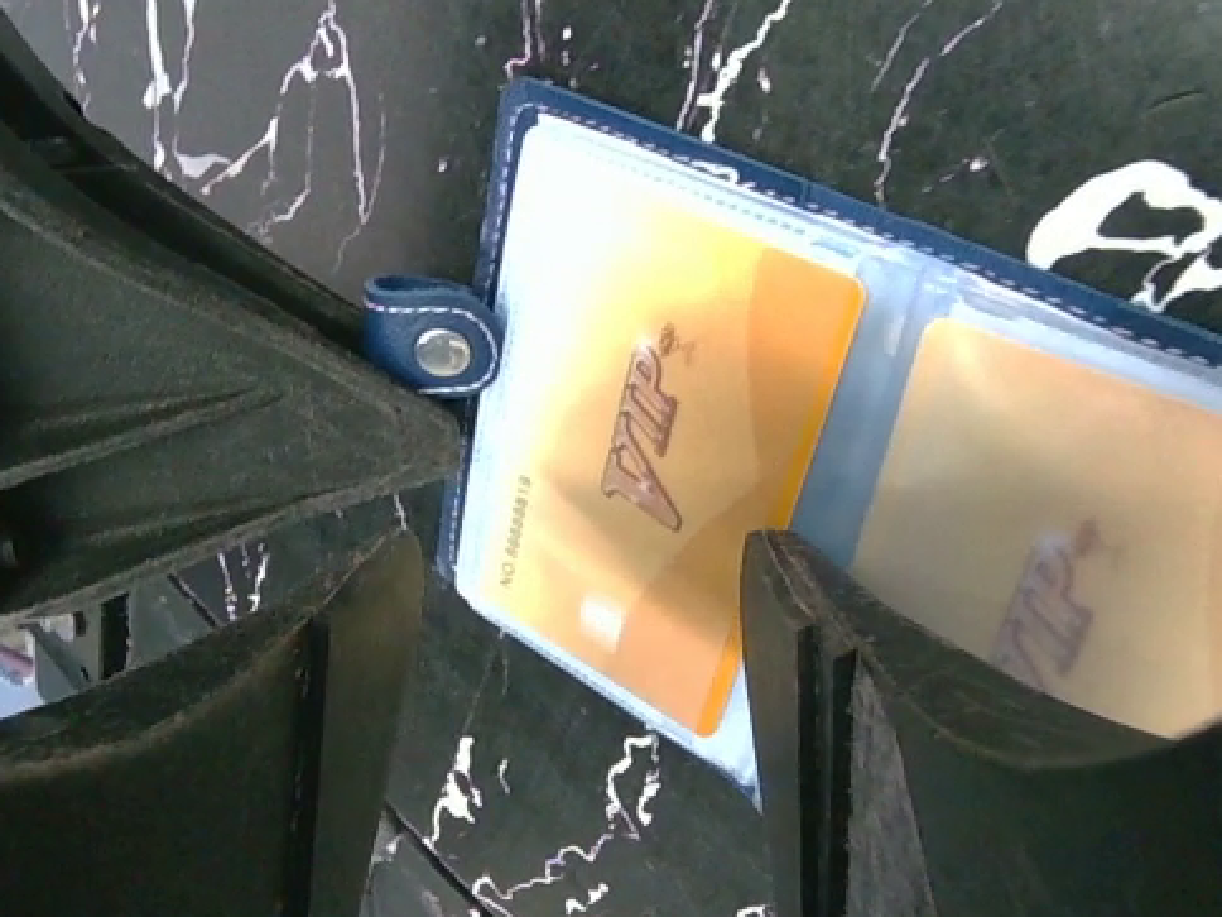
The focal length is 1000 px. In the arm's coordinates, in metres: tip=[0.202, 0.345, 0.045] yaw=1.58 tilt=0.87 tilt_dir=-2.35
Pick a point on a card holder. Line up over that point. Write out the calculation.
Card holder: pixel (1139, 511)
Where the gripper would land: (652, 510)
Error right in the picture ≈ 0.071 m
Error up in the picture ≈ 0.017 m
Picture right, in the arm's axes = (cos(yaw), sin(yaw)) = (cos(1.58), sin(1.58)) = (-0.009, 1.000)
Picture up, in the arm's axes = (-sin(yaw), cos(yaw)) = (-1.000, -0.009)
Move = error right × picture right + error up × picture up = 0.071 × (-0.009, 1.000) + 0.017 × (-1.000, -0.009) = (-0.018, 0.071) m
Target = tip + move = (0.202, 0.345) + (-0.018, 0.071) = (0.184, 0.416) m
Distance to move = √((-0.018)² + 0.071²) = 0.073 m
Lined up already (within 0.02 m)? 0.073 ≥ 0.02, so no
